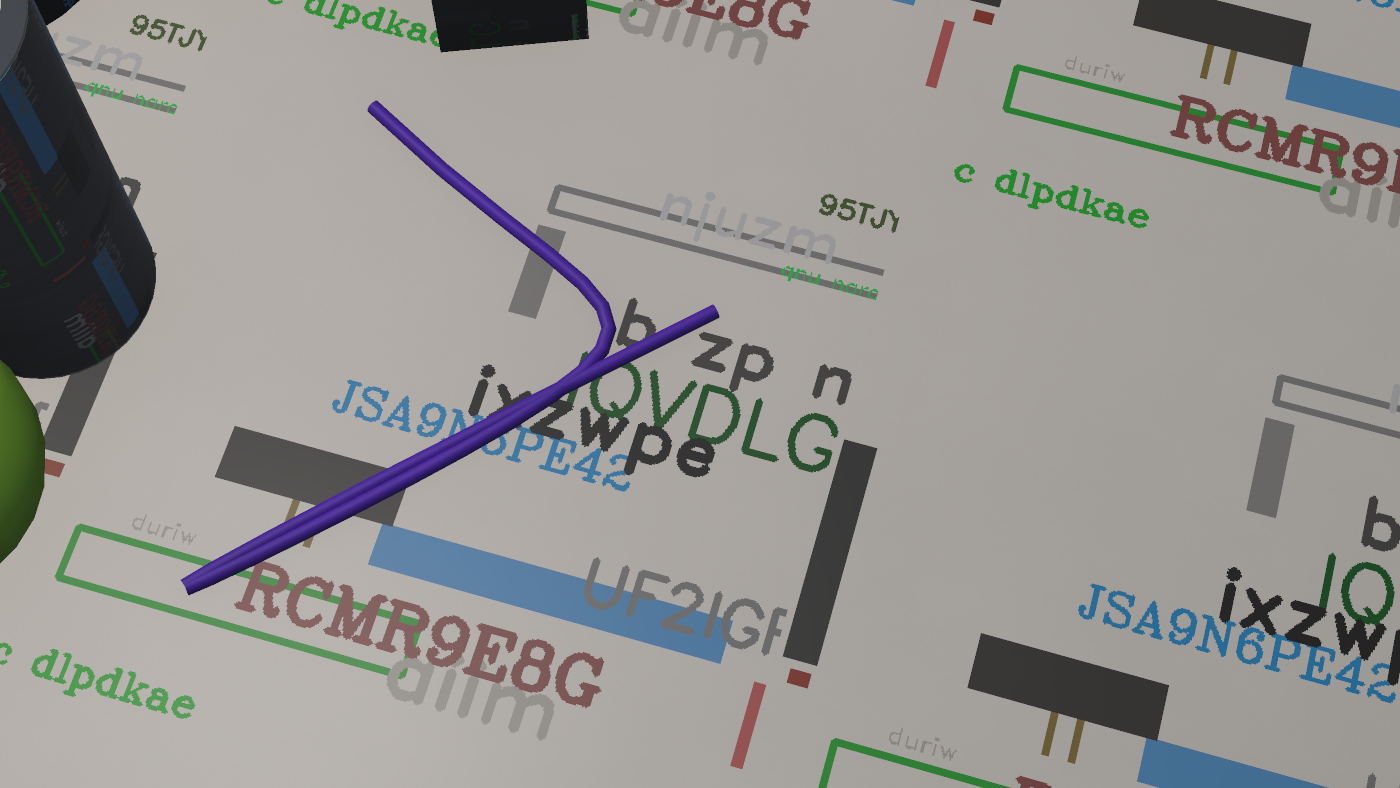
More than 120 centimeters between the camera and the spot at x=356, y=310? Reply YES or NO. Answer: NO.
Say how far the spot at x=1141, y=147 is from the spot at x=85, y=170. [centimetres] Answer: 27.0
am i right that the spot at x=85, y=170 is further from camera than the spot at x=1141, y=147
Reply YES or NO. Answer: NO.
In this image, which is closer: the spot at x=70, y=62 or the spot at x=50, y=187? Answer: spot at x=50, y=187
